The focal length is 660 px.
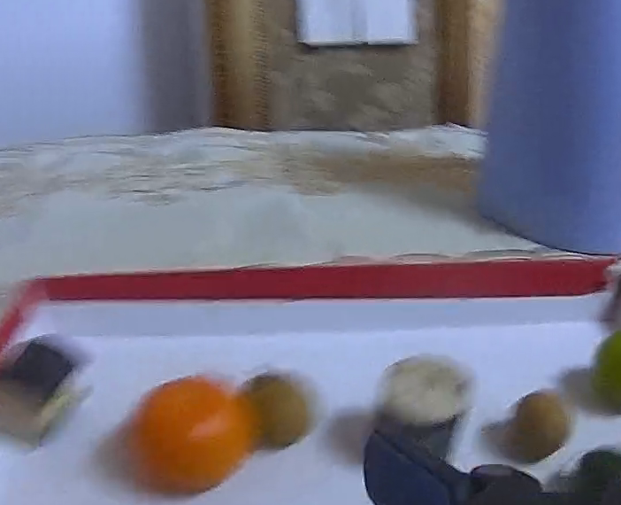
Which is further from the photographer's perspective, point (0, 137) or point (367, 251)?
point (0, 137)

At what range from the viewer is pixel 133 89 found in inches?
36.00

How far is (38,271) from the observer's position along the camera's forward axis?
15.04 inches

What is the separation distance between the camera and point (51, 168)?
55.4cm

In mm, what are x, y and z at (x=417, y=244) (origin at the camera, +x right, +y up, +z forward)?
(70, 6, 429)

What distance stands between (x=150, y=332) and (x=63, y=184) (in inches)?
10.03

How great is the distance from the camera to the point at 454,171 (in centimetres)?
56.4

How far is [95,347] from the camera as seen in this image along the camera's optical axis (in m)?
0.308

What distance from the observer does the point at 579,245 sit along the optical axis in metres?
0.424

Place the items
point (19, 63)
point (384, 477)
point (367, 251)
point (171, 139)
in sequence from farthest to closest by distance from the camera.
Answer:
1. point (19, 63)
2. point (171, 139)
3. point (367, 251)
4. point (384, 477)

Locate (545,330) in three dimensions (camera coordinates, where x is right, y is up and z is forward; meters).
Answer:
(0.124, -0.039, 0.328)

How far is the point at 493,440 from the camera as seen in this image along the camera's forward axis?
0.848 feet

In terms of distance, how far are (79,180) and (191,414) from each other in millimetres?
362

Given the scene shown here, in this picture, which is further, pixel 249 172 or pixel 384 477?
pixel 249 172

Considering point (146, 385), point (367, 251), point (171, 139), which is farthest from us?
point (171, 139)

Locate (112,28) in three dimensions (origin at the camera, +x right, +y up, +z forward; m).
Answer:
(-0.270, 0.321, 0.870)

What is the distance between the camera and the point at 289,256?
1.342 ft

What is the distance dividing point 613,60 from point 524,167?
0.320 feet

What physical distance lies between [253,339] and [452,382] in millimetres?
111

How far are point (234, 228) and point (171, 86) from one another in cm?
55.9

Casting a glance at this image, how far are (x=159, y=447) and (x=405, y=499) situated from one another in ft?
0.394

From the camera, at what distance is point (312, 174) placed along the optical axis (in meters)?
0.546

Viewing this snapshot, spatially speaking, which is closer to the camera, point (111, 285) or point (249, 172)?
point (111, 285)
